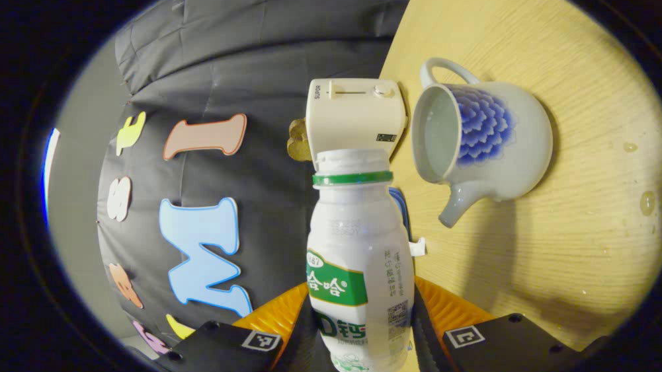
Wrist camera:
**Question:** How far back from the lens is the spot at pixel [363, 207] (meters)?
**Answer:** 0.090 meters

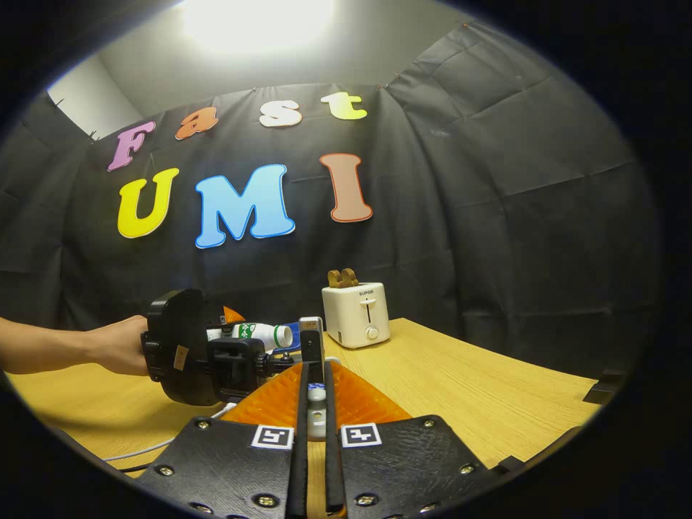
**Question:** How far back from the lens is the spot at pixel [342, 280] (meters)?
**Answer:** 0.631 meters

